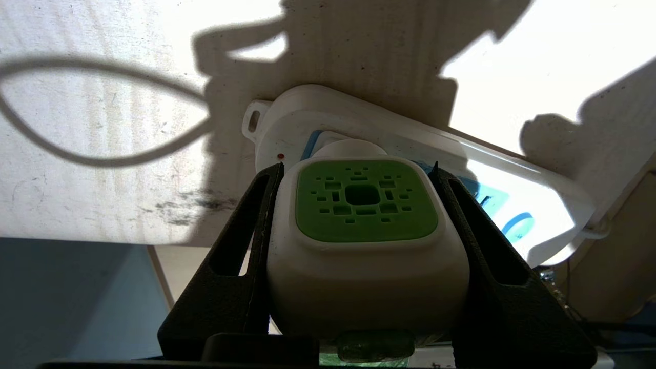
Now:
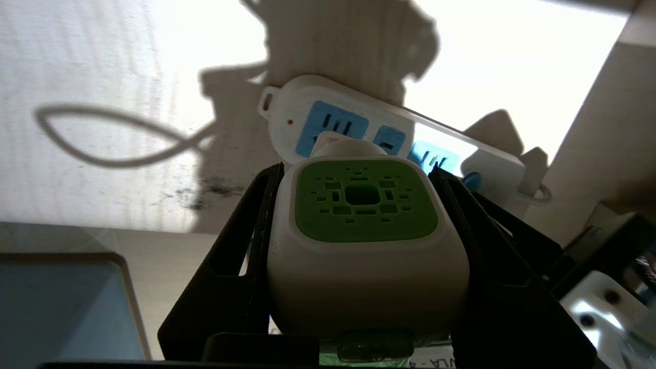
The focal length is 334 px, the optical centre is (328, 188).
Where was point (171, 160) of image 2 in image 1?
[145, 170]
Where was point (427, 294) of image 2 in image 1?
on the gripper
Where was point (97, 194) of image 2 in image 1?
[62, 209]
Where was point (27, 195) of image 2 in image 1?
out of view
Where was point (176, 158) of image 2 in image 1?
[149, 167]
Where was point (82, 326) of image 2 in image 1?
[109, 291]
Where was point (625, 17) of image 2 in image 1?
out of view
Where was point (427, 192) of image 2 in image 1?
on the gripper
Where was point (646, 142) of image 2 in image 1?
out of view
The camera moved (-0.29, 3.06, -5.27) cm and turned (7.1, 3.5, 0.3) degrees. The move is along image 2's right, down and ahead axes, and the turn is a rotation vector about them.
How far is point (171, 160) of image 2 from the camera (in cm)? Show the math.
Same point in image 1: (145, 170)
Lens distortion: small
Corrected for the turn = (145, 170) rotated by (-7.1, -3.5, -0.3) degrees = (117, 213)
Disparity in x = 117 - 171 = -54 px
Pixels from centre = 117 - 328 = -211 px
Depth = (focal length * move right - pixels from centre * move ahead) / disparity = (334 * (-0.29) - (-211) * (-5.27)) / (-54) = (-96.86 - 1111.97) / (-54) = -1208.83 / (-54) = 22.4 cm
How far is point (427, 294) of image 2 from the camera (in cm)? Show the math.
Same point in image 1: it moves with the camera, so can't triangulate
Depth by eye ≈ 7.2 cm
